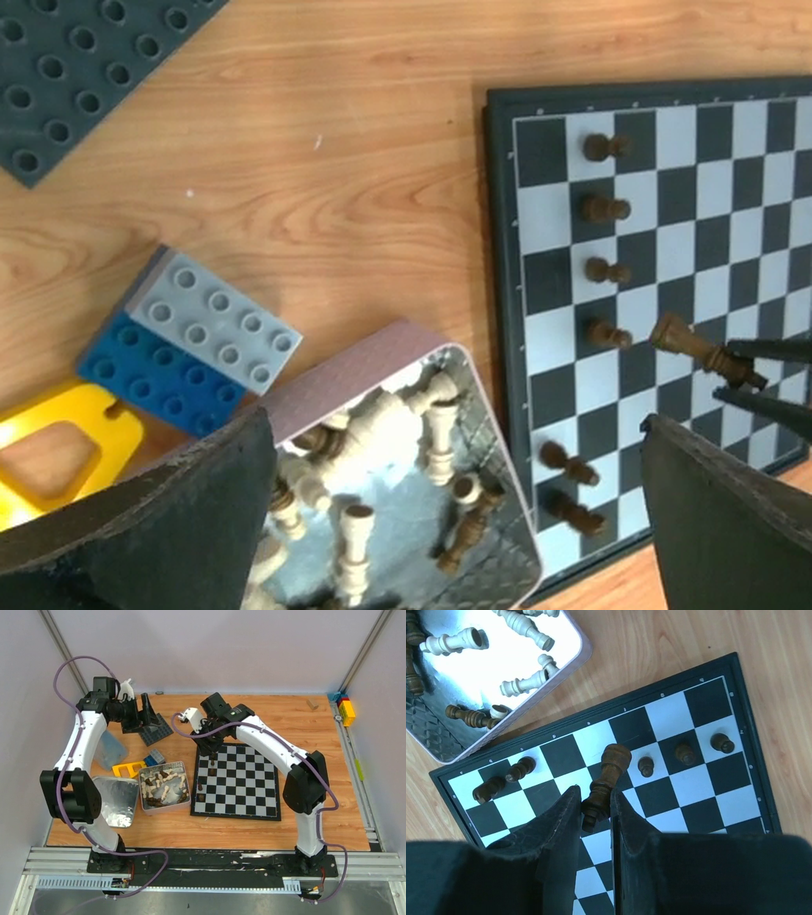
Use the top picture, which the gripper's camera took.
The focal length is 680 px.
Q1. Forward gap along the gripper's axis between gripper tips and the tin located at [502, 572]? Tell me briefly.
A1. About 3 in along the axis.

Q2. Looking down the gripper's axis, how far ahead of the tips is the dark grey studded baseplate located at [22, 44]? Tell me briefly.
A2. 6 in forward.

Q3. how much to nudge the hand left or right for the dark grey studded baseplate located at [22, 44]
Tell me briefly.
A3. Should be 6 in to the left.

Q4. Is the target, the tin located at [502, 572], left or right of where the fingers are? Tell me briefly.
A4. That's right.

